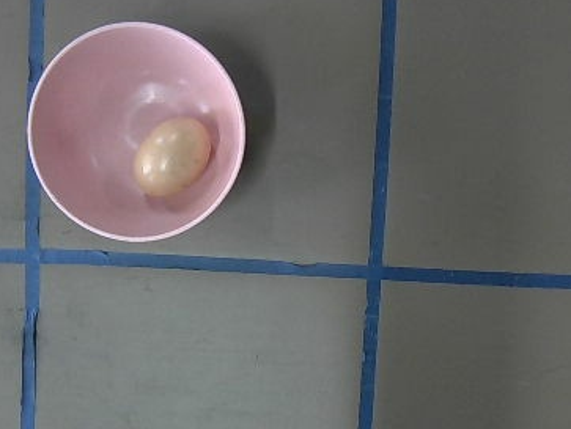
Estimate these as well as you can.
| pixel (296,294) depth from viewpoint | 509 mm |
| pixel (428,351) depth from viewpoint | 504 mm |
| the egg located at (172,156) depth from viewpoint | 473 mm |
| pixel (373,181) depth from viewpoint | 500 mm |
| pixel (414,68) depth from viewpoint | 494 mm |
| pixel (77,165) depth from viewpoint | 488 mm |
| straight-line distance pixel (296,294) to the egg located at (172,156) | 128 mm |
| pixel (453,396) camera depth | 505 mm |
